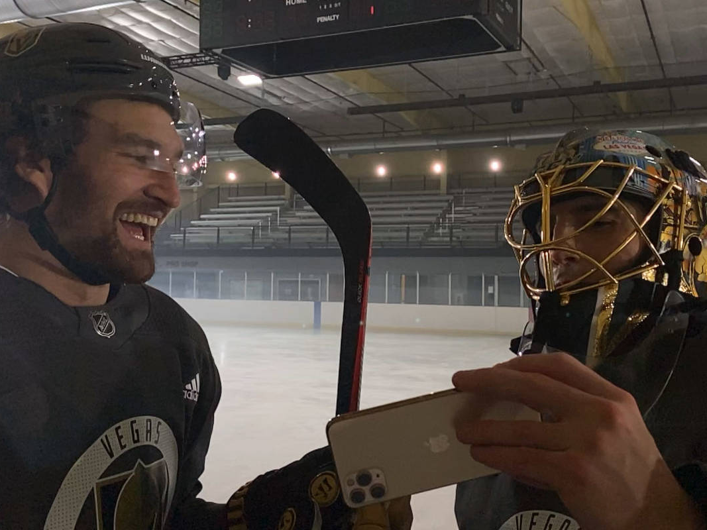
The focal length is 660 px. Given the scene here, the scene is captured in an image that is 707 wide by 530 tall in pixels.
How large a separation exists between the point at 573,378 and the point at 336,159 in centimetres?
1334

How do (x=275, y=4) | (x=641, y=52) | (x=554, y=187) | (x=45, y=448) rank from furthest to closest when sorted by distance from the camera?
1. (x=641, y=52)
2. (x=275, y=4)
3. (x=554, y=187)
4. (x=45, y=448)

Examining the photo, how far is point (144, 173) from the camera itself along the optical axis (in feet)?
2.77

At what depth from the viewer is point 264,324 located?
11.4m

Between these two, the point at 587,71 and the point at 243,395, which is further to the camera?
the point at 587,71

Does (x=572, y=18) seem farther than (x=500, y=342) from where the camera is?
No

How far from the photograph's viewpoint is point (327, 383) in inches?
208

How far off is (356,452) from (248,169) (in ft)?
51.3

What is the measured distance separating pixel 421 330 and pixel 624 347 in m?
9.59

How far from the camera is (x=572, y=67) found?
8.27 metres

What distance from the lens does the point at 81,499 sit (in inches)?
29.4

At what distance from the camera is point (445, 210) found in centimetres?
1304

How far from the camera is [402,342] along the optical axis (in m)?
8.56

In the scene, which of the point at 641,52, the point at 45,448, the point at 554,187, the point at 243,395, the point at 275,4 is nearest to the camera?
the point at 45,448

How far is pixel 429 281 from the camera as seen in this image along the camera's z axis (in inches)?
439

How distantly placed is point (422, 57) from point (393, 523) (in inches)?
96.5

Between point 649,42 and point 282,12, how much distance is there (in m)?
6.06

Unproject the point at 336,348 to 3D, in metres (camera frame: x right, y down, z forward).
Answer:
(-0.20, 1.00, 7.93)

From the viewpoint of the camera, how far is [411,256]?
1136cm

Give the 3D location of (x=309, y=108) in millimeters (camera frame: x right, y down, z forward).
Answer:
(-704, -2511, 10629)

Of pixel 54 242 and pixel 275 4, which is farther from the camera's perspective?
pixel 275 4

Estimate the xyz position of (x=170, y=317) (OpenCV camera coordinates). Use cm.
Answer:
(-27, 8, 97)

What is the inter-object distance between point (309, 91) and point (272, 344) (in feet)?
12.7
